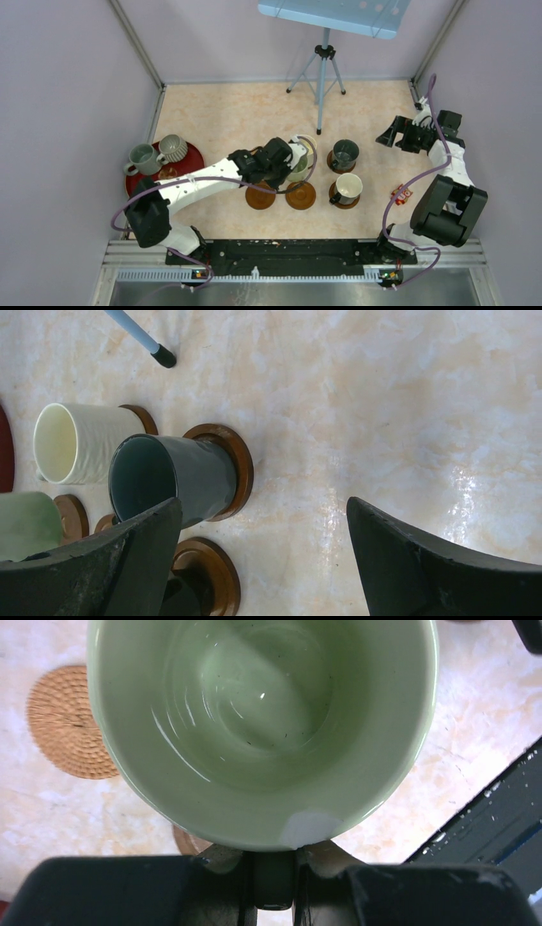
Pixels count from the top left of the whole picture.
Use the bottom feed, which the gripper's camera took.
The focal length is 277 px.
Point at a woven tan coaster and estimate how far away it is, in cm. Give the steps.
Position in the image: (67, 726)
Endpoints: (49, 672), (82, 777)
Size in pixels = √((82 − 49)² + (777 − 672)²) = 110 px
True size ≈ 9.2 cm
Distance from the camera = focal length × true size / size in pixels = 277 × 9.2 / 110 = 23.2 cm
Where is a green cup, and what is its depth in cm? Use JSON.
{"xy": [262, 728], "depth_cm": 14.7}
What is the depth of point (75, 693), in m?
0.23
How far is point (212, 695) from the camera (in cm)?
13.8
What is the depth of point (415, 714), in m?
0.08
